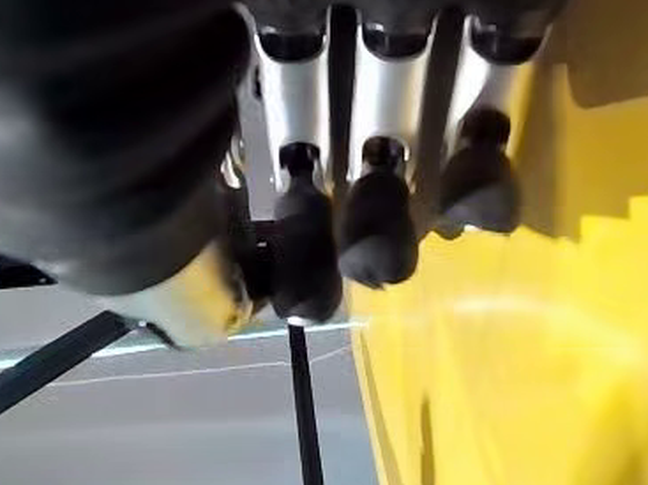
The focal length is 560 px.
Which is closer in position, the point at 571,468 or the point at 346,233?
the point at 346,233

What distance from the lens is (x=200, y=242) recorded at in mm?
87

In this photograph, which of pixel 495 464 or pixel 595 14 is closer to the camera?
pixel 595 14

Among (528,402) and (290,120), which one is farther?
(528,402)

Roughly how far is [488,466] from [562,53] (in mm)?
127

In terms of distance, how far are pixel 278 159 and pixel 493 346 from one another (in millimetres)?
96

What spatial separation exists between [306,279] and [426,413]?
0.139 meters

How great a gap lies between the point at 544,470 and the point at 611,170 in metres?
0.088

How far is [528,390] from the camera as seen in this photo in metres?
0.151

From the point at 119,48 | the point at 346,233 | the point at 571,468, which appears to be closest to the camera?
the point at 119,48

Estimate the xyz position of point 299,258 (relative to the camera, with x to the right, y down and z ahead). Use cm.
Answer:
(-0.5, 0.3, 10.2)

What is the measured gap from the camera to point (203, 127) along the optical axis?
73 millimetres

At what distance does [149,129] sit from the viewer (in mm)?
67

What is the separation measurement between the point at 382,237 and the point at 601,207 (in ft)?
0.145

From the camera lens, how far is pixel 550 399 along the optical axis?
0.464ft

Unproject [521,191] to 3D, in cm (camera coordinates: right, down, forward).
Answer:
(4.2, -1.1, 12.0)

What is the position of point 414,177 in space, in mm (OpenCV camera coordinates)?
(17, -12, 104)

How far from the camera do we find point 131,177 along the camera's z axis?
0.071 meters

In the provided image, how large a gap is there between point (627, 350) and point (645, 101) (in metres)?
0.049

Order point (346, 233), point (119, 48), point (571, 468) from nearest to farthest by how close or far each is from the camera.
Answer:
point (119, 48) < point (346, 233) < point (571, 468)

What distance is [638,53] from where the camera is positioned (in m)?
0.098

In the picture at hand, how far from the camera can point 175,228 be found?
0.081m

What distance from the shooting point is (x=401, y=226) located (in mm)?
97
